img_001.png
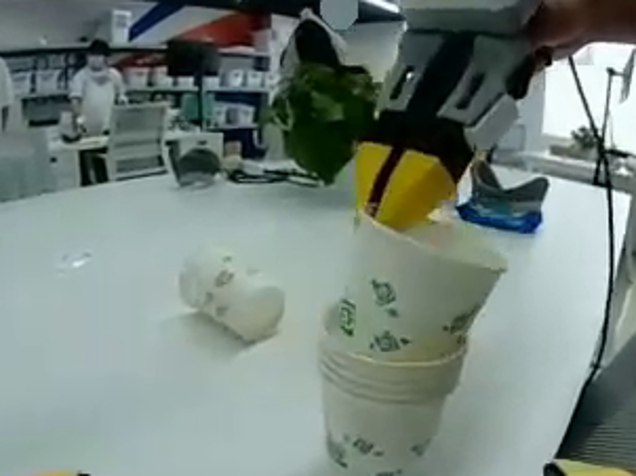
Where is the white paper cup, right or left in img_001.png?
right
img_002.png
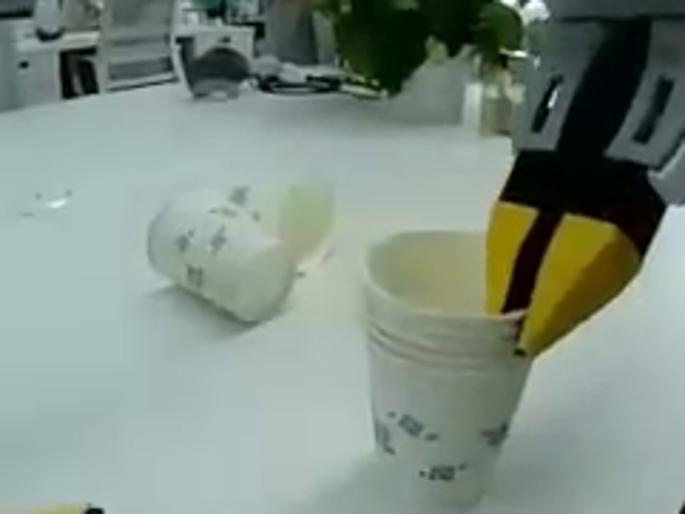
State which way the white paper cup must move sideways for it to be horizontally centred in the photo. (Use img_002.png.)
right
